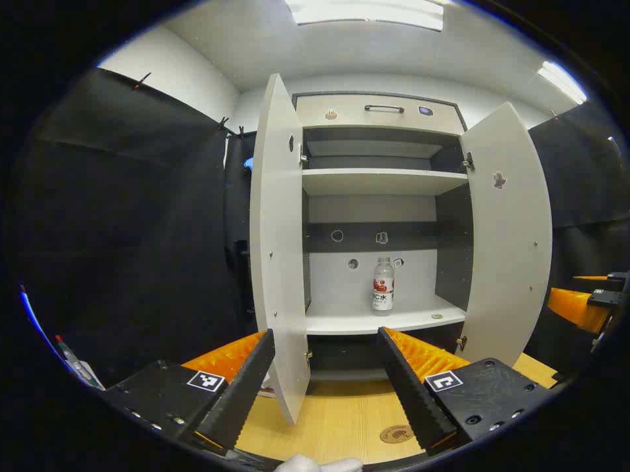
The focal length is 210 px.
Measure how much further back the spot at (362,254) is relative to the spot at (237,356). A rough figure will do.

62 centimeters farther.

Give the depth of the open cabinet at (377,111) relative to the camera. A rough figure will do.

Its depth is about 45 centimeters.

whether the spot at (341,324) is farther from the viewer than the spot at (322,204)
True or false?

False

